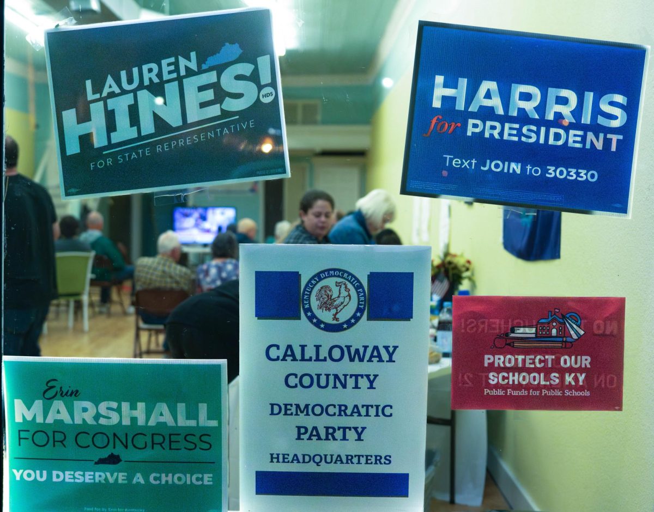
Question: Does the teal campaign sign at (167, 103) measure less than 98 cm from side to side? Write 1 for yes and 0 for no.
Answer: 1

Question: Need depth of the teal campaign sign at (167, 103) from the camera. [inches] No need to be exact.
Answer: Roughly 98 in from the viewpoint.

